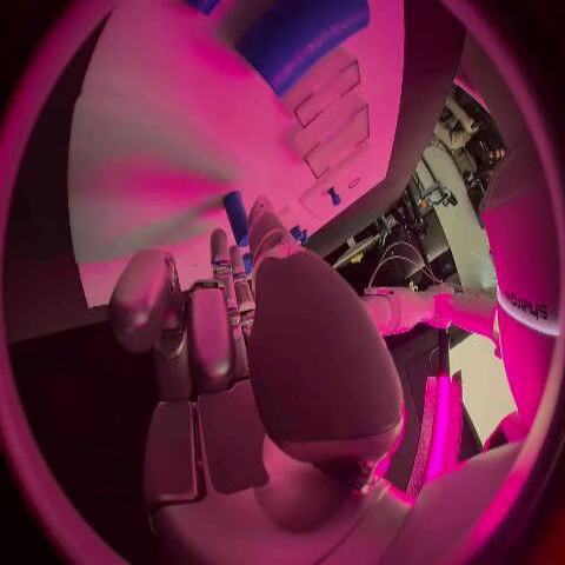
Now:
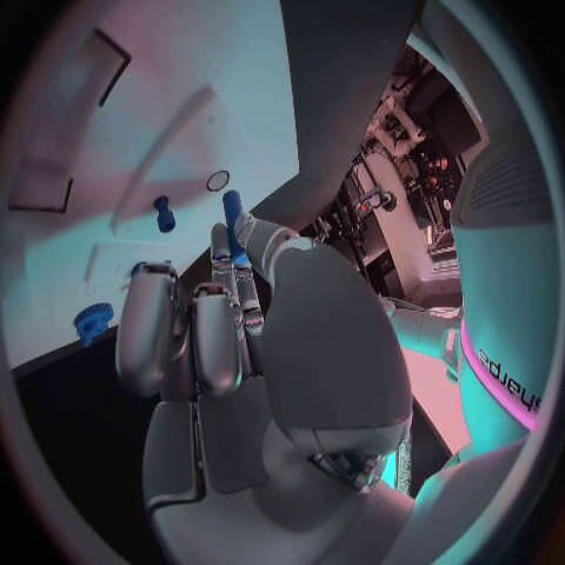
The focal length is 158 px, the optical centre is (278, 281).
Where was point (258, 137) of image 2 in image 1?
[375, 159]
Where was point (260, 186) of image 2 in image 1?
[365, 186]
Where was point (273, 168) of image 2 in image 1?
[374, 176]
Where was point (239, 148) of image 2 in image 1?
[366, 165]
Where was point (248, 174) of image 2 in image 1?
[364, 179]
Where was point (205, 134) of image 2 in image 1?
[359, 158]
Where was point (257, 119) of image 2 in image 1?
[377, 152]
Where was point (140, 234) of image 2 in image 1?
[309, 205]
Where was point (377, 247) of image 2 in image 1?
[439, 245]
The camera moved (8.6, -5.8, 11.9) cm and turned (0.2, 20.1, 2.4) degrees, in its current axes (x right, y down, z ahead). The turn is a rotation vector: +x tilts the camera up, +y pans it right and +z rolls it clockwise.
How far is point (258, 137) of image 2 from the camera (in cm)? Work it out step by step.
Match in image 1: (375, 159)
Lens distortion: too large to triangulate
Estimated depth ≈ 11.3 cm
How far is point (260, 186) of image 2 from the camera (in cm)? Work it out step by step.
Match in image 1: (365, 186)
Lens distortion: too large to triangulate
Estimated depth ≈ 18.5 cm
